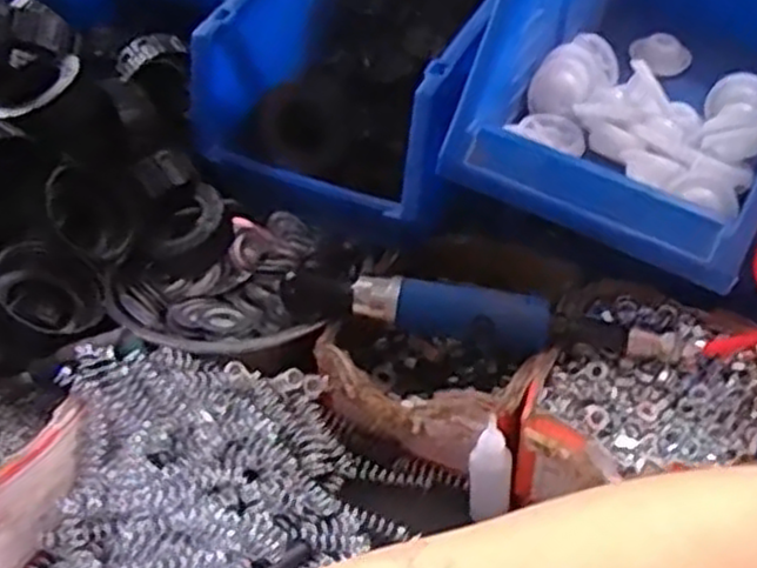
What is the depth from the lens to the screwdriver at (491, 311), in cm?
54.3
